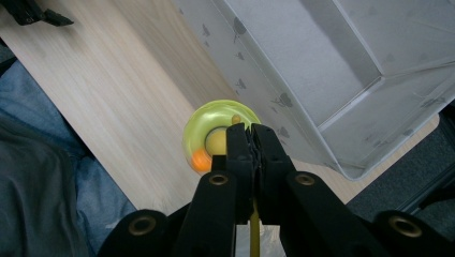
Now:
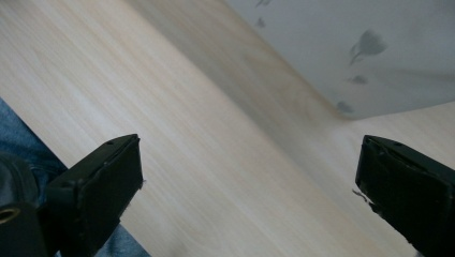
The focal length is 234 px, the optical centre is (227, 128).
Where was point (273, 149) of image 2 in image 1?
hidden
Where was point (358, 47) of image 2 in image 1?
[280, 130]
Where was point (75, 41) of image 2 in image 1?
[113, 76]
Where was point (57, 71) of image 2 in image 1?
[98, 95]
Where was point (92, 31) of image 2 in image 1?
[126, 71]
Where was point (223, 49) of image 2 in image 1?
[212, 98]
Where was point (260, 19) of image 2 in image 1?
[237, 90]
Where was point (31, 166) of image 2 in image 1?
[68, 154]
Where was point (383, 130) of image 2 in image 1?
[301, 163]
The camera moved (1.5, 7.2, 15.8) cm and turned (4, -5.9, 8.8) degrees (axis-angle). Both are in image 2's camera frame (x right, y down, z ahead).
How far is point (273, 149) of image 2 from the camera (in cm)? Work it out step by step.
In image 1: hidden, so can't triangulate
Estimated depth ≈ 27.2 cm
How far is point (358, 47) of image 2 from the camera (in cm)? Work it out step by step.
In image 1: (280, 130)
Lens distortion: small
Without the rotation = (280, 130) rotated by (-4, 5.9, -8.8) degrees = (307, 136)
Parallax in y = 136 − 47 = 89 px
Pixels from centre = 136 − 128 = 8 px
Depth = (focal length × move down − pixels from centre × move ahead) / parallax = (234 × 7.2 − 8 × 15.8) / 89 = (1684.8 − 126.4) / 89 = 1558.4 / 89 = 17.5 cm
